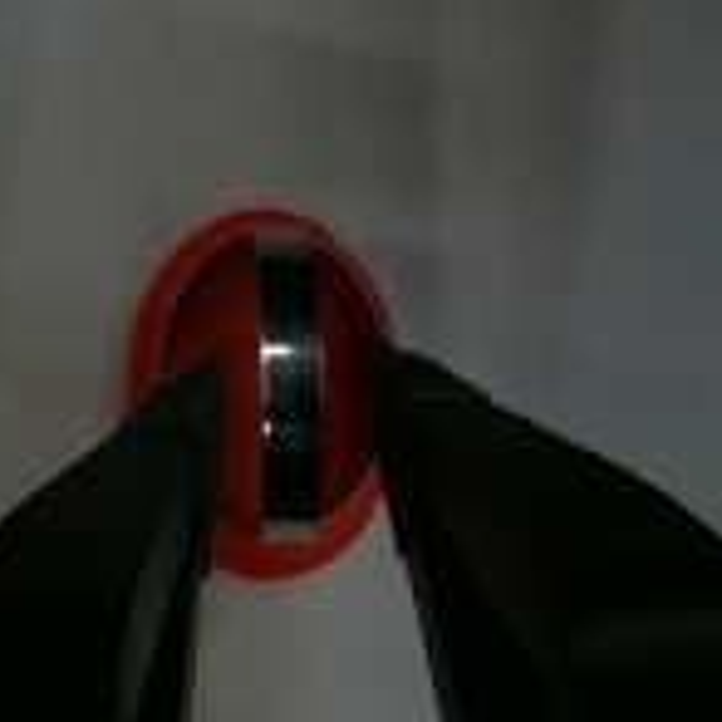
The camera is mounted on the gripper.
Measured from the camera, the point at (704, 498) sits behind the point at (532, 488) by 158mm.
Measured from the camera, the point at (424, 552) sits behind the point at (586, 493) by 31mm.
In camera coordinates, the point at (616, 523) has a depth of 87mm.
From the lens, the point at (704, 557) is about 82mm away.
The point at (532, 552) and the point at (586, 493) sit about 13mm from each other.
The point at (532, 552) appears at a camera distance of 83mm.
